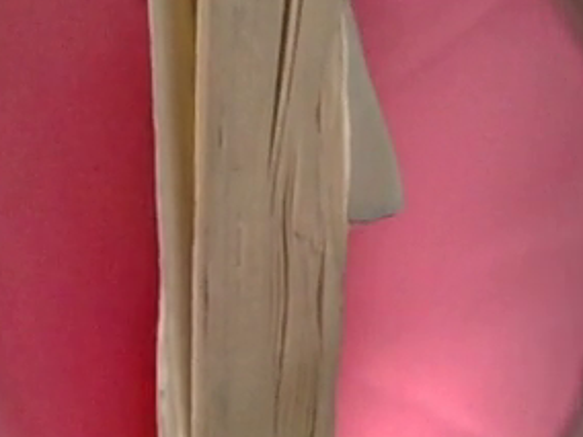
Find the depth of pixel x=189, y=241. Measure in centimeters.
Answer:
approximately 6.1 cm
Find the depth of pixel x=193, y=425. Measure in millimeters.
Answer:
approximately 60 mm
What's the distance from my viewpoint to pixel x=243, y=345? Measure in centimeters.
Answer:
approximately 6.0 cm
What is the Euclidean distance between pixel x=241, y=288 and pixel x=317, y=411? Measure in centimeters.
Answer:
approximately 1.2 cm
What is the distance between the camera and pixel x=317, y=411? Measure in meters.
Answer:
approximately 0.062 m
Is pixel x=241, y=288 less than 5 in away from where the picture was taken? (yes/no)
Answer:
yes
